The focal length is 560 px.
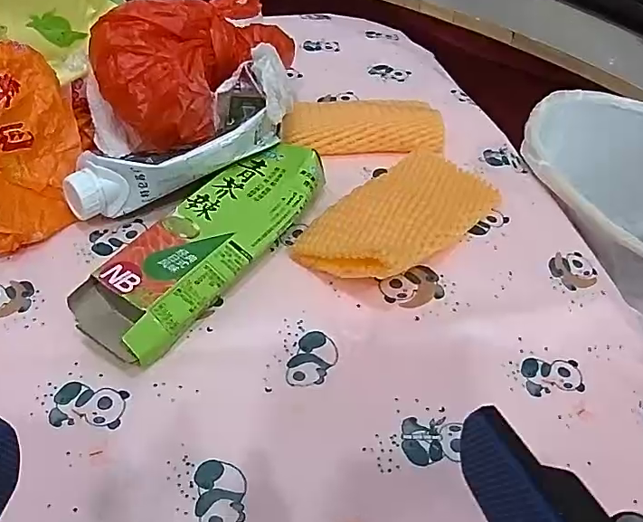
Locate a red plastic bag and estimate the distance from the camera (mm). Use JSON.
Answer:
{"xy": [170, 73], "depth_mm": 312}

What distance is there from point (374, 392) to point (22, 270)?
0.206 metres

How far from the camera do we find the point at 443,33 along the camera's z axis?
596mm

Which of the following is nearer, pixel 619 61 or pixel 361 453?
pixel 361 453

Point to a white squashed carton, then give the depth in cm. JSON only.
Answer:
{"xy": [179, 173], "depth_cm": 30.6}

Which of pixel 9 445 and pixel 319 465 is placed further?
pixel 319 465

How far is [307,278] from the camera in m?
0.299

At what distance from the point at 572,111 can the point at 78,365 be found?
1.489 feet

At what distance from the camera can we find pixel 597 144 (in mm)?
493

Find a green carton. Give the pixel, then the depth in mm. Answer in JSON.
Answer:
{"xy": [206, 250], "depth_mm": 282}

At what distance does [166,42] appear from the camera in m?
0.323

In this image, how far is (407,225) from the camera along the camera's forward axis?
306 millimetres

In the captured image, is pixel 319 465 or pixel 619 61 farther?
pixel 619 61

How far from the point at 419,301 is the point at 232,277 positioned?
0.322 ft

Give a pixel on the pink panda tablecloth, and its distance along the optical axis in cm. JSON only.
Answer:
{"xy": [143, 480], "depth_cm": 20.5}

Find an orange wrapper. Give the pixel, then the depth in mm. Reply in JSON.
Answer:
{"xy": [3, 141], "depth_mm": 291}

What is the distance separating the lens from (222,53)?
34.7cm

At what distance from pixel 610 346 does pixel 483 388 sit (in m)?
0.085

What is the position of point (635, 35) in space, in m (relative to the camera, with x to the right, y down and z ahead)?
(0.424, -0.287, 0.606)

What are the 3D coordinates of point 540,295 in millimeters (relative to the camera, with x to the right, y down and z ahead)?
(122, 19, 293)

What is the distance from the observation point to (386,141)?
38.3cm

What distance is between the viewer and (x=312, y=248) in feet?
0.969
